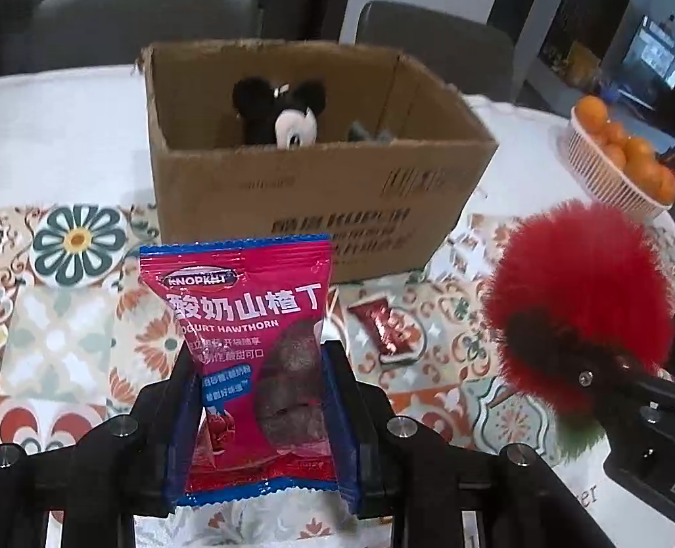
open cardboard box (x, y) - (319, 191)
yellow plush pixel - Can't see any yellow plush.
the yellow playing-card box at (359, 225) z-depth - Can't see any yellow playing-card box.
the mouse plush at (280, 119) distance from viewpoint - 301 mm.
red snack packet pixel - (250, 322)
